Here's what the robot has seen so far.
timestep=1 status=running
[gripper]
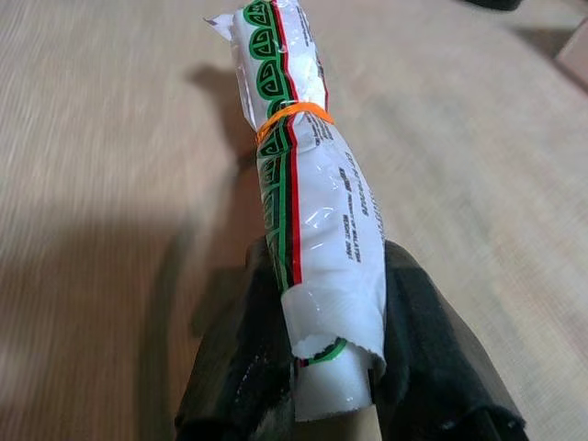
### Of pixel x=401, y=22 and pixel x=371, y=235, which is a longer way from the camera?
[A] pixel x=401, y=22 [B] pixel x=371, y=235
[A] pixel x=401, y=22

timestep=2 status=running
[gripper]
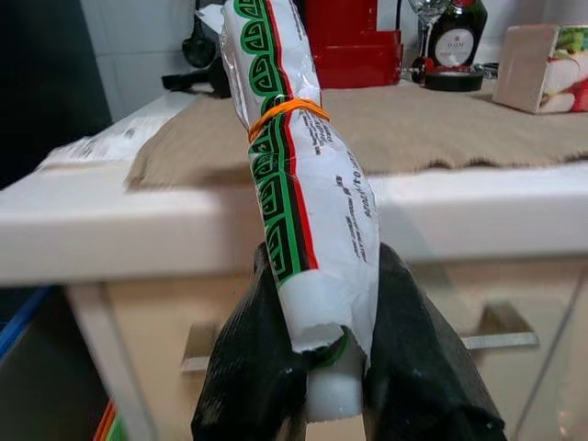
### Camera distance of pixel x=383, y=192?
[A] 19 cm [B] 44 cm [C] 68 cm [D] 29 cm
[A] 19 cm

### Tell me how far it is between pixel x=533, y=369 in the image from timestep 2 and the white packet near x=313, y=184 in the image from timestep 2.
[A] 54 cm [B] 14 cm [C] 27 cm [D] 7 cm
[C] 27 cm

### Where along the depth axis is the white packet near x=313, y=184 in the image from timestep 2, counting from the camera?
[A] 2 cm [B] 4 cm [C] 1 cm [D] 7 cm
[D] 7 cm

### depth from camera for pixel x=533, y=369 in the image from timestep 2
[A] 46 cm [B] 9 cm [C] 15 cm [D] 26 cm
[D] 26 cm

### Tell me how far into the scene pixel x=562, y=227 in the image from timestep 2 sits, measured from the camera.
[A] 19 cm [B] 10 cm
[A] 19 cm

